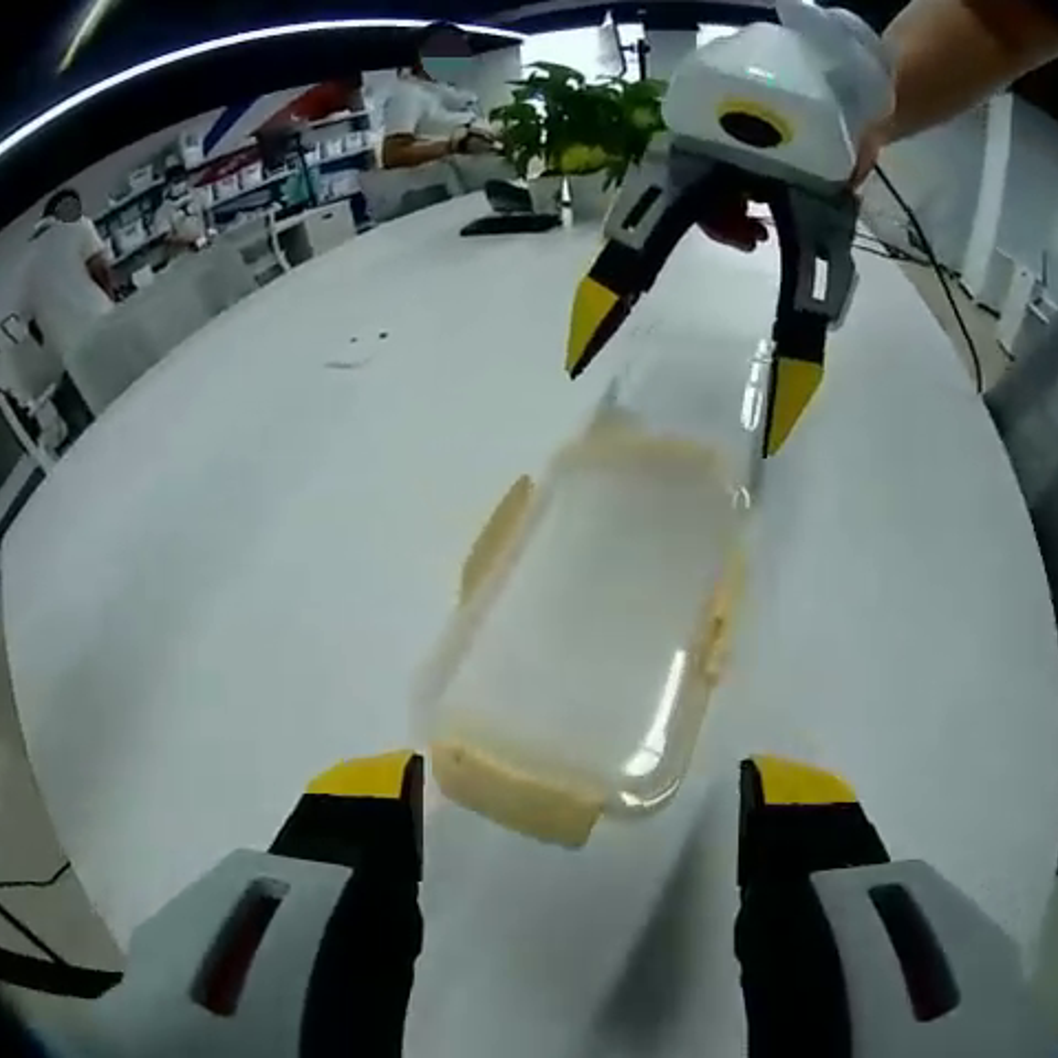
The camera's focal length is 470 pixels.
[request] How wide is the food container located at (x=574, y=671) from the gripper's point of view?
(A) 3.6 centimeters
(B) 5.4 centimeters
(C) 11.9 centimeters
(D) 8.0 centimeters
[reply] (C) 11.9 centimeters
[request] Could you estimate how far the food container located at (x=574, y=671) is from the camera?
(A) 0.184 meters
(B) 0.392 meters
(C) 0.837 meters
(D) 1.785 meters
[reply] (A) 0.184 meters
